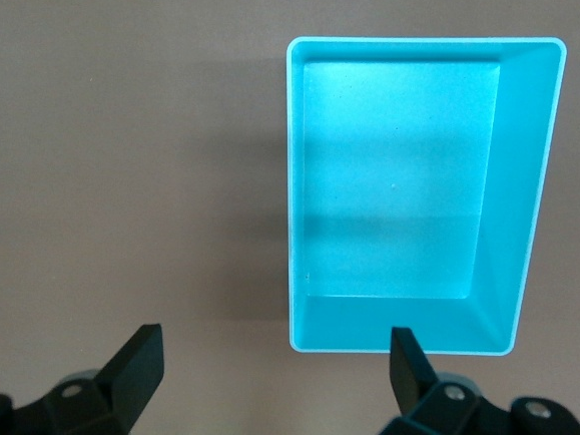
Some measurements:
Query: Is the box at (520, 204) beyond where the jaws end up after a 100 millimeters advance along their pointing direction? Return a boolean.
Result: true
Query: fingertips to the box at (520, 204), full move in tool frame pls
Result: Go 23.0 centimeters to the right, 2.4 centimeters up and 22.9 centimeters forward.
